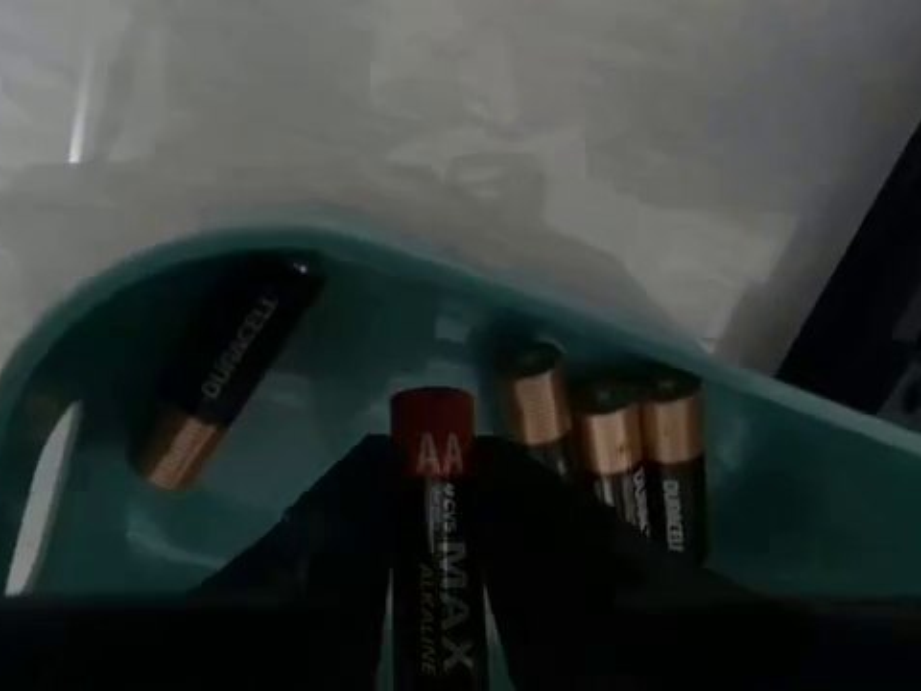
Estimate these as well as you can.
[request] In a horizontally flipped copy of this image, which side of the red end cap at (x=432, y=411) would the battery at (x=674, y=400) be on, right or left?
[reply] left
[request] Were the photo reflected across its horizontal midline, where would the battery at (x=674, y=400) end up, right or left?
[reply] right
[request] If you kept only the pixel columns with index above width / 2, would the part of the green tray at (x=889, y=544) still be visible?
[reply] yes
